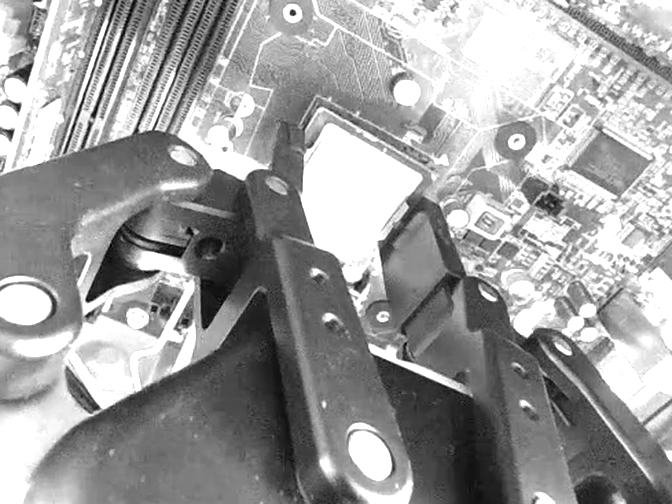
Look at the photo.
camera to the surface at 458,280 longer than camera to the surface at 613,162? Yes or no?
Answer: No
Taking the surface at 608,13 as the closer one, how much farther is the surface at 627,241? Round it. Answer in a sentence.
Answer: Measured from the camera, the surface at 627,241 sits behind the surface at 608,13 by 3 in.
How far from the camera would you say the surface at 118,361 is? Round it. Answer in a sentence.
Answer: The range from the camera to the surface at 118,361 is 8 in.
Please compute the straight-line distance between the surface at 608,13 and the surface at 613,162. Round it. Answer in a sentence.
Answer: A straight line from the surface at 608,13 to the surface at 613,162 would be 3 in long.
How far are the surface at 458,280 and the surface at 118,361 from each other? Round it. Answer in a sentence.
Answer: The distance from the surface at 458,280 to the surface at 118,361 is 6 in.
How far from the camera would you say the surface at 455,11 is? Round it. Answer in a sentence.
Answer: The distance between the lens and the surface at 455,11 is 6 in.
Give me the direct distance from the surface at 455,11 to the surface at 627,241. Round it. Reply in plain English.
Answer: Straight-line distance, the surface at 455,11 to the surface at 627,241: 4 in.
